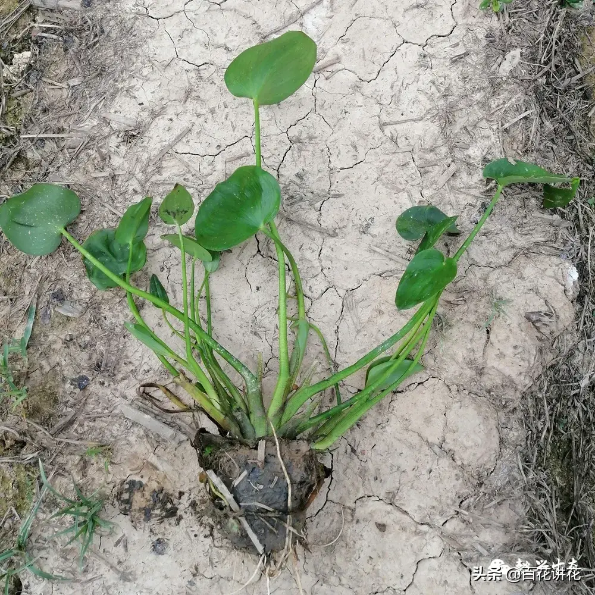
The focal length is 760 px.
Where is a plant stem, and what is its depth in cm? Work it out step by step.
Pixel: (282, 336)
Edges: (273, 224), (275, 425)
Span in the image = √((275 − 273)² + (425 − 224)²) = 201 px
Real span ≈ 15.3 cm
Distance from the camera = focal length × real span / span in the image = 760 × 15.3 / 201 = 57.9 cm
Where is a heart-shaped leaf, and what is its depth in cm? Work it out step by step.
Pixel: (272, 69)
Edges: (229, 90), (315, 46)
Span in the image = √((315 − 229)² + (90 − 46)²) = 97 px
Real span ≈ 7.6 cm
Distance from the camera = focal length × real span / span in the image = 760 × 7.6 / 97 = 59.5 cm
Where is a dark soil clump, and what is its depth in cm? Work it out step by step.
Pixel: (260, 487)
Edges: (195, 437), (304, 520)
Span in the image = √((304 − 195)² + (520 − 437)²) = 137 px
Real span ≈ 10.3 cm
Distance from the camera = focal length × real span / span in the image = 760 × 10.3 / 137 = 57.1 cm
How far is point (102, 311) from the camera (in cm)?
65.1
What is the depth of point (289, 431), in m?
0.59
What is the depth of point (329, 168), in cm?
66.1
